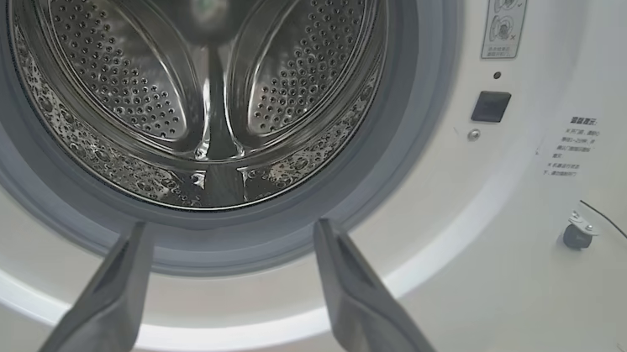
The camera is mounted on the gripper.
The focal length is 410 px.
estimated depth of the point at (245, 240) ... 32.3cm
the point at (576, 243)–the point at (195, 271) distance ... 98.7cm
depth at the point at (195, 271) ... 32.5cm
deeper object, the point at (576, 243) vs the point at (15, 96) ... the point at (576, 243)
